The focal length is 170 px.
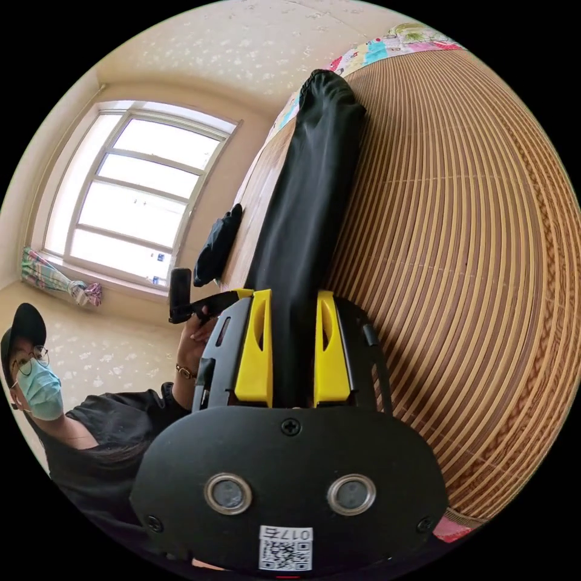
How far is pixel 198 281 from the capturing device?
24.75 inches

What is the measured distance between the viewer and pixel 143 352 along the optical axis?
3.013 ft

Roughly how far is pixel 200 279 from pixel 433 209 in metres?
0.710

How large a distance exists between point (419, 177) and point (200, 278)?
0.701 m

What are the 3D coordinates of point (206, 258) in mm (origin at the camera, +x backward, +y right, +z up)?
(-613, -339, 154)

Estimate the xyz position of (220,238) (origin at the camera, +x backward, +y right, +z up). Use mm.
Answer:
(-620, -285, 232)

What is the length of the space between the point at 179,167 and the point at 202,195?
1.513 feet

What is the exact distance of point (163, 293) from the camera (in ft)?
4.105

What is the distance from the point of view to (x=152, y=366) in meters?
0.861

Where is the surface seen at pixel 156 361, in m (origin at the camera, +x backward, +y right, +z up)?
(-0.920, -0.958, -0.452)

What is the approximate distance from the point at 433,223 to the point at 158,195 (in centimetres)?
183.4

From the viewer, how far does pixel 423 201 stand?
9.1 centimetres

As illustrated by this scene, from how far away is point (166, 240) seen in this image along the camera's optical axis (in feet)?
4.063

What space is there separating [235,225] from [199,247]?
0.837m

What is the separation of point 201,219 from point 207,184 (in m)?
0.309

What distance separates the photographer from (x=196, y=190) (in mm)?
1196

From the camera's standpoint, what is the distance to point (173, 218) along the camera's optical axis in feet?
3.978

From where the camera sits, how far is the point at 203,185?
111.2cm
